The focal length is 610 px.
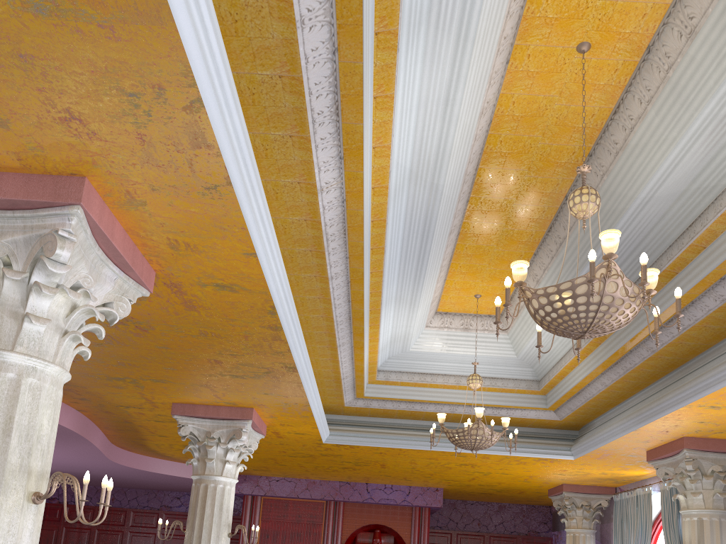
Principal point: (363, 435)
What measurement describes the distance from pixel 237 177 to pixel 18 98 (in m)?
0.96

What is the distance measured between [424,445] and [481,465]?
1618 millimetres

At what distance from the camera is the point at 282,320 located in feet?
15.8

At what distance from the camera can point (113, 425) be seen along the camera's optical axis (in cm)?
951

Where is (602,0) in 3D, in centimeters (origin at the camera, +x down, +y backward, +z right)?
(-270, -377, 149)

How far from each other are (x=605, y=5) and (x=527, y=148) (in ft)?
4.47

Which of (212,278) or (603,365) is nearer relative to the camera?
(212,278)

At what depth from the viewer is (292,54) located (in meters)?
2.93

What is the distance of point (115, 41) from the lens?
7.35 ft

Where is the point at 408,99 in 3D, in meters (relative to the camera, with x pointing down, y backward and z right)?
(-2.16, -3.91, 0.29)

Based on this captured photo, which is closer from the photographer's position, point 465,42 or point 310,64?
point 310,64

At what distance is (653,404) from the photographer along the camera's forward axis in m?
6.85

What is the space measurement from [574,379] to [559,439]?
2343 mm

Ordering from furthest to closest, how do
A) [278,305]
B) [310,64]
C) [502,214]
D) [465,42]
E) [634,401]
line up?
[634,401]
[502,214]
[278,305]
[465,42]
[310,64]

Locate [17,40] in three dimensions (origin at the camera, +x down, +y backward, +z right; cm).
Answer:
(-147, -226, -129)

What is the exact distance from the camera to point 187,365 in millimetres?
6148

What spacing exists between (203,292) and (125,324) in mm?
1135

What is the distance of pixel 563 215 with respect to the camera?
19.5 feet

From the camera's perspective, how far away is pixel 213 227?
3.48 meters

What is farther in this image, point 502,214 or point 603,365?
point 603,365

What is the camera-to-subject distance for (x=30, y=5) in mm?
2112

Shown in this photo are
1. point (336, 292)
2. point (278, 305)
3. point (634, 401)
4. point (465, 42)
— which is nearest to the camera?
point (465, 42)

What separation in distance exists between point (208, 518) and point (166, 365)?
7.73ft
